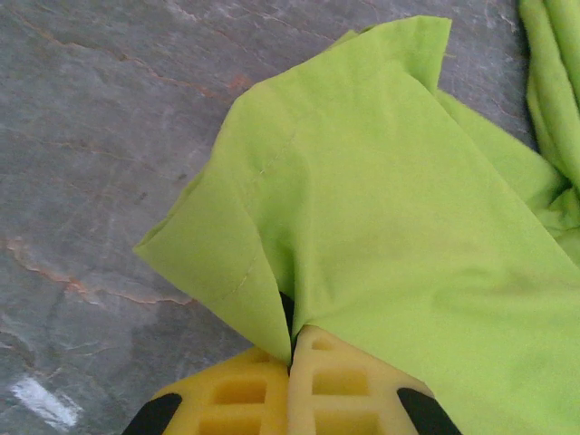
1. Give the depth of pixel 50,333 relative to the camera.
Approx. 173 mm
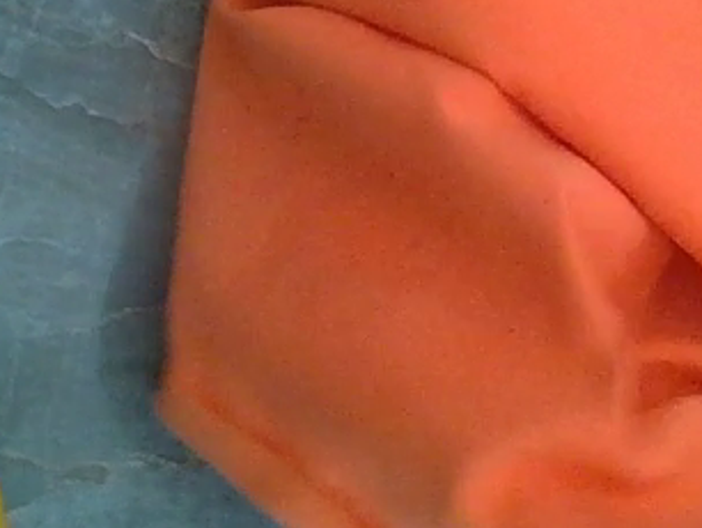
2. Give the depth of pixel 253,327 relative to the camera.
Approx. 202 mm
